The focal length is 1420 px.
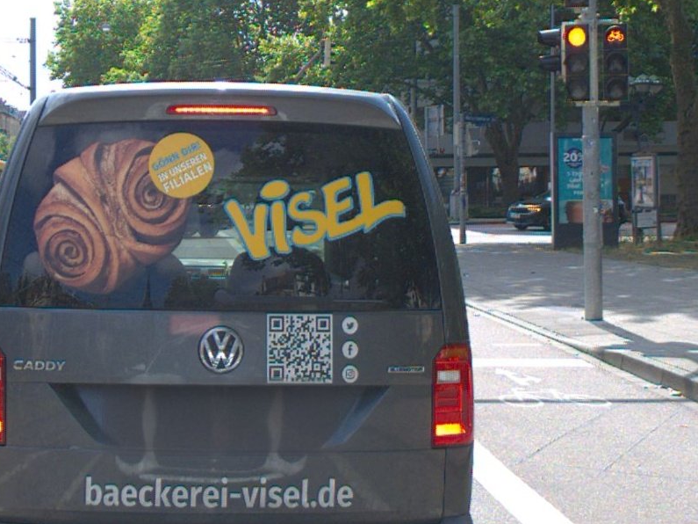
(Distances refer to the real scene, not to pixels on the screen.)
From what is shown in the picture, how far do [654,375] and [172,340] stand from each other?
8457 mm

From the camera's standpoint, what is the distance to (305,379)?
4.21 m

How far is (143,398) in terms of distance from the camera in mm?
4152

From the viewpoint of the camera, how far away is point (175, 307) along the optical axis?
4079 millimetres

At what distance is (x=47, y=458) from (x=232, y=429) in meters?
0.56

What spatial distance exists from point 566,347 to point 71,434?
10.2m

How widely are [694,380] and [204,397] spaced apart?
7.63m

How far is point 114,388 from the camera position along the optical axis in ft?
13.8

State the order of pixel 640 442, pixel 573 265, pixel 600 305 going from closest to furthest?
1. pixel 640 442
2. pixel 600 305
3. pixel 573 265

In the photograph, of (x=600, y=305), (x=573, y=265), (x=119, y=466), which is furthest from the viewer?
(x=573, y=265)

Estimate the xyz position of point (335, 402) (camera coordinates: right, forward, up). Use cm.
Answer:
(-4, 428, -40)

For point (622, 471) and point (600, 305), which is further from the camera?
point (600, 305)

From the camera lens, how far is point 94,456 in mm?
4148

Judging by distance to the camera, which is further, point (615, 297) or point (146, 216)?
point (615, 297)

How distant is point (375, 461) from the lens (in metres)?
4.23

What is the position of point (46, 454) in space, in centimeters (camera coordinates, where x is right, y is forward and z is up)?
(-90, 418, -55)

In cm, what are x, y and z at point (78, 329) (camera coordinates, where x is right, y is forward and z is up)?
(-80, 414, -19)

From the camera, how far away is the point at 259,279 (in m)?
6.45

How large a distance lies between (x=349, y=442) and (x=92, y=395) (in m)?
0.77

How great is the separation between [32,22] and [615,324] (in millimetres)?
43441

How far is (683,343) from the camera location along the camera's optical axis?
13504 millimetres

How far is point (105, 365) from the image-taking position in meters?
4.15

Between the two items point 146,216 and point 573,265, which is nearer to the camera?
point 146,216
